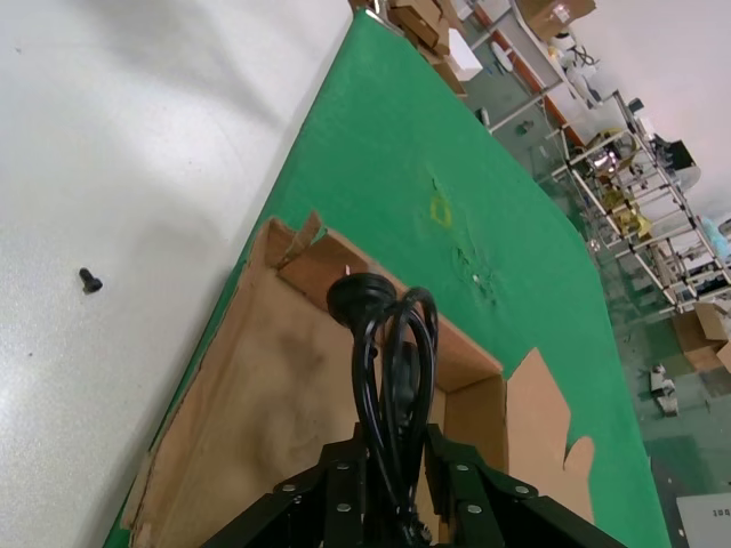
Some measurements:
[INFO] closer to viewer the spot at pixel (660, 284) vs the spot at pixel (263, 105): The spot at pixel (263, 105)
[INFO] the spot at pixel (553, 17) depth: 88 in
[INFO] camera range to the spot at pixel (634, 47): 154 in
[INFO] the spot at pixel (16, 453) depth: 7 in
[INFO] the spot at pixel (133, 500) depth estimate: 6 in
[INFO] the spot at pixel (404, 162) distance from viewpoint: 19 in
